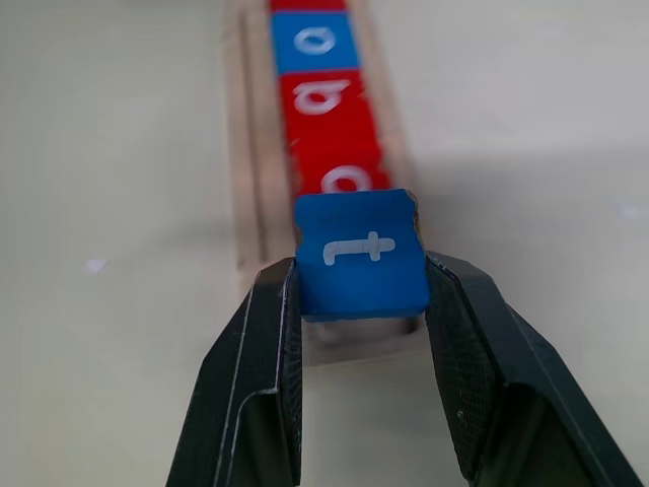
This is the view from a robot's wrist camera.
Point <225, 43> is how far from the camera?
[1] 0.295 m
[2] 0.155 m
2
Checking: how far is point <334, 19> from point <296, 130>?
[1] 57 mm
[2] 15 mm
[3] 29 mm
1
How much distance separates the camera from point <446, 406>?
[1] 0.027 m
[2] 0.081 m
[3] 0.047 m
2
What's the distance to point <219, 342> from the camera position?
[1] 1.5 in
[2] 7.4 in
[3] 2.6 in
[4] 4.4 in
3
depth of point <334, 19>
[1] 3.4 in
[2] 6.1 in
2
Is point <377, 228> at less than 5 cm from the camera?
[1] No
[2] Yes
1
